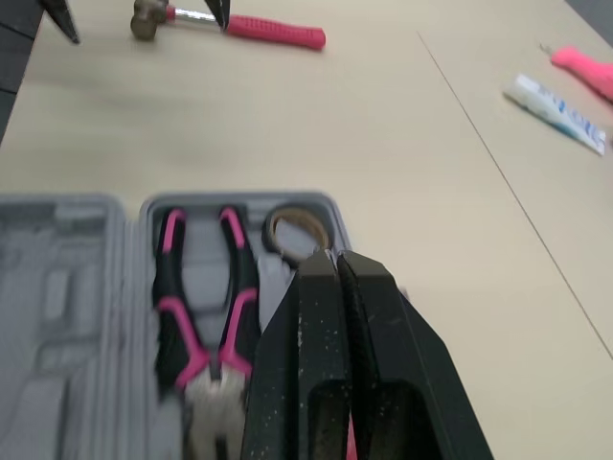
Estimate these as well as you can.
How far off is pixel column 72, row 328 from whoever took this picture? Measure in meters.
It's 0.176 m away.
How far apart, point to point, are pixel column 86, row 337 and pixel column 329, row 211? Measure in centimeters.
Best guess: 15.1 cm.
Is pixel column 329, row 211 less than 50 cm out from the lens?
Yes
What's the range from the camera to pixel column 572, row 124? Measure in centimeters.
Depth: 40.0 cm.
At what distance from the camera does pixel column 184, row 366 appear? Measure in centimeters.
17.2 cm or so.
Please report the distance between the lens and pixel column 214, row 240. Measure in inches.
I'd say 8.8 in.
